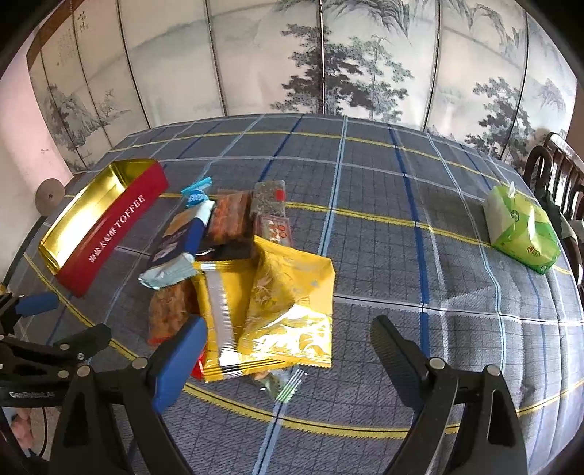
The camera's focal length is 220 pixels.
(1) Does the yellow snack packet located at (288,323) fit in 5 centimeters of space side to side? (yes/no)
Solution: No
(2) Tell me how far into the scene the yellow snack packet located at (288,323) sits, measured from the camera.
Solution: It's roughly 14.6 centimeters from the lens.
